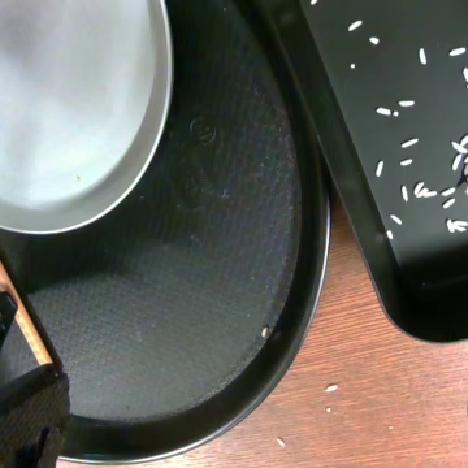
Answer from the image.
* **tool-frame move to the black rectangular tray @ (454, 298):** 91 millimeters right, 44 millimeters down, 103 millimeters forward
